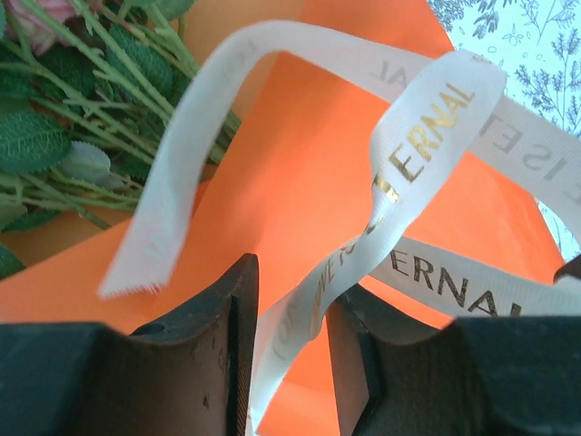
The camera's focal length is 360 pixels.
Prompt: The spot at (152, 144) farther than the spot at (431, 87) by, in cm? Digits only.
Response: 10.1

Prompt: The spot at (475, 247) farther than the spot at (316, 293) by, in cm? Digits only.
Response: 13.4

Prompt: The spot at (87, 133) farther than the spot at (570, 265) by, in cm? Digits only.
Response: 10.7

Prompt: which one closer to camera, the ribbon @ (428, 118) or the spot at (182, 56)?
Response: ribbon @ (428, 118)

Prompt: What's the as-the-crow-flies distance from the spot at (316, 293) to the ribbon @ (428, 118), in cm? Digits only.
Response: 6.1

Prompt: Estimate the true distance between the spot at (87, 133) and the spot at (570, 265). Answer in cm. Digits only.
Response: 21.8

